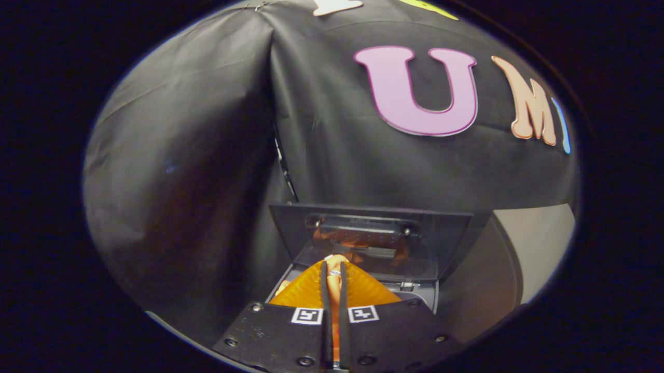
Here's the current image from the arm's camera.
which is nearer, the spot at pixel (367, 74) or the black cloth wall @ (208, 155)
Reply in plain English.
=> Between the black cloth wall @ (208, 155) and the spot at pixel (367, 74), the nearer to the camera turns out to be the black cloth wall @ (208, 155).
